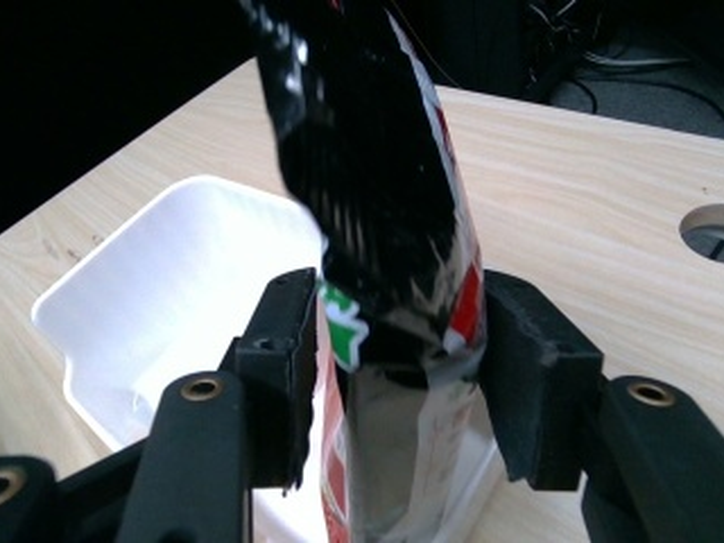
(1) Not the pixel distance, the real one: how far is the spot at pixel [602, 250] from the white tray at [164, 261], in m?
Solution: 0.270 m
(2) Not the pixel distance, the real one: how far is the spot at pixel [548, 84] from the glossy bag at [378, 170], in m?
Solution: 1.577 m
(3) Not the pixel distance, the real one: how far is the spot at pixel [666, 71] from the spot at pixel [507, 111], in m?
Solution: 1.375 m
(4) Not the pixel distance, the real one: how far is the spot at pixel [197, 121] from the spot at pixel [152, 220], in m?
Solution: 0.303 m
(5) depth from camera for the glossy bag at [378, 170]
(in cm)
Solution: 6.2 cm
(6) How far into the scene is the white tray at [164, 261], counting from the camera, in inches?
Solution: 11.9 in
